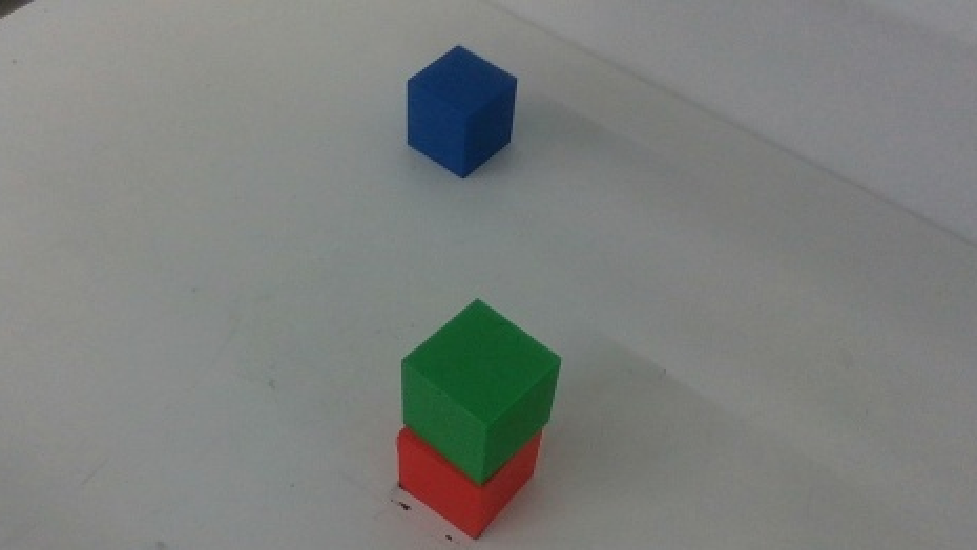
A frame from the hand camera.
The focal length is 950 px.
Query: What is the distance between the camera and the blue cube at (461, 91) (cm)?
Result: ~60.6 centimetres
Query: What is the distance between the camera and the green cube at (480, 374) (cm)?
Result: ~39.7 centimetres
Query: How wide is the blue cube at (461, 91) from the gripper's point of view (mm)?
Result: ~82 millimetres
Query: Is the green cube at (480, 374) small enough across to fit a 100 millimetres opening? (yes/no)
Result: yes
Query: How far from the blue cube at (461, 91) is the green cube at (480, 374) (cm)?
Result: ~27.7 centimetres
